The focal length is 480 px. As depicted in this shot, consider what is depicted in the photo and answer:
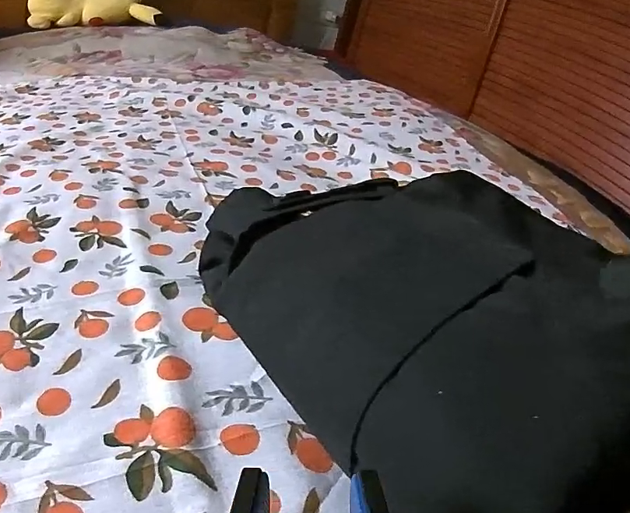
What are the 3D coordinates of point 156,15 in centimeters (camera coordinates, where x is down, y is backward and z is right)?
(-81.4, -139.9, -49.8)

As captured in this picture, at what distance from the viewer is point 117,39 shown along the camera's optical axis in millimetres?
1288

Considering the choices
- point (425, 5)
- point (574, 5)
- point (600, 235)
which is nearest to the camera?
point (600, 235)

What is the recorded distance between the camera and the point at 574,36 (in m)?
0.906

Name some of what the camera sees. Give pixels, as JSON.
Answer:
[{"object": "bedsheet", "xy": [0, 267]}, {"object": "black garment", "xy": [453, 339]}]

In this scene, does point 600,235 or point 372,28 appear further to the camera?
point 372,28

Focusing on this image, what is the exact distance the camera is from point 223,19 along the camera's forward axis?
1.636 meters

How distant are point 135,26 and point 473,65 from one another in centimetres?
105.3

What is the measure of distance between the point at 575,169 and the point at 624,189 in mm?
135

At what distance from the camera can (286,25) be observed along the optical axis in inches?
68.88

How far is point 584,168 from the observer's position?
35.94 inches

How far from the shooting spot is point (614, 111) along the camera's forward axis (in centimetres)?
83.1

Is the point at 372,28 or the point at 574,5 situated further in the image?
the point at 372,28

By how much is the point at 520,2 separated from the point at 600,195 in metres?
0.583

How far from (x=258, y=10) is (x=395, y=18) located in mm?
509

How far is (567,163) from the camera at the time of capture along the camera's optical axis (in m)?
0.956

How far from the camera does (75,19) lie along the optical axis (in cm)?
131.8

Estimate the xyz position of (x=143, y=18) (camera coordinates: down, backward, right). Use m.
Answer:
(-0.804, -1.383, -0.537)
